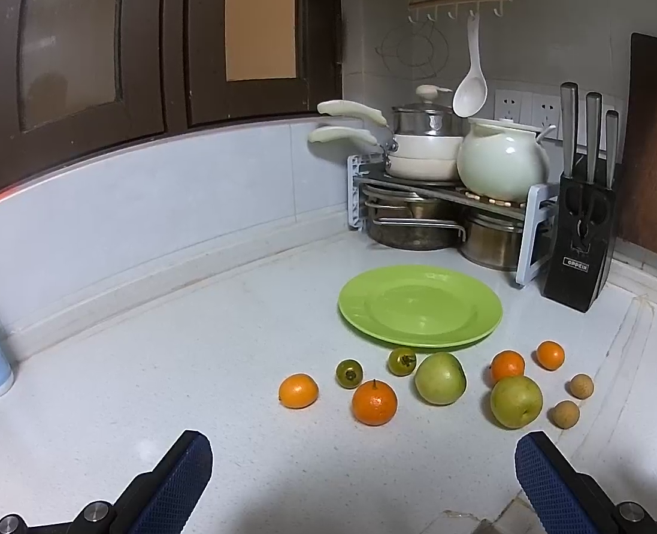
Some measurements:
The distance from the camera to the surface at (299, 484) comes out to 25.6 centimetres.
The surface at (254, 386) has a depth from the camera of 37.1 centimetres.
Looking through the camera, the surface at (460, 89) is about 61.0 centimetres away.
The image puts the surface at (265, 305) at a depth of 53.0 centimetres.
